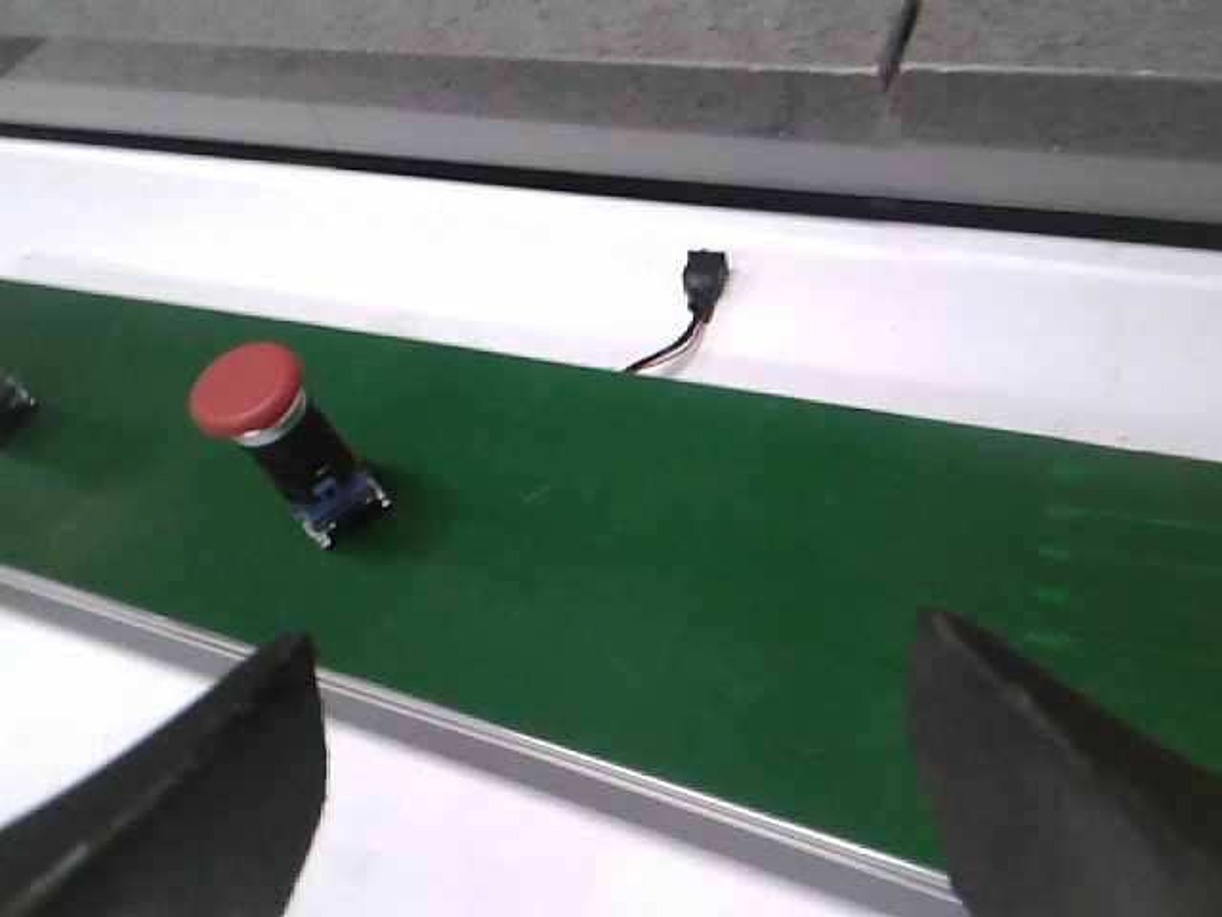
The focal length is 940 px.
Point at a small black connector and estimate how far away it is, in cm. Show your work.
Position in the image: (707, 272)
Endpoints: (695, 316), (711, 251)
Span in pixels = √((711 − 695)² + (316 − 251)²) = 67 px
True span ≈ 3.5 cm
Distance from the camera = focal length × true span ÷ span in pixels = 940 × 3.5 ÷ 67 = 49.1 cm
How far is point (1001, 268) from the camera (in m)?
0.453
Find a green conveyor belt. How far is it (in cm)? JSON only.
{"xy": [663, 577], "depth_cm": 31.4}
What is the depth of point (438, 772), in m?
0.362
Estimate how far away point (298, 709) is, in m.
0.105
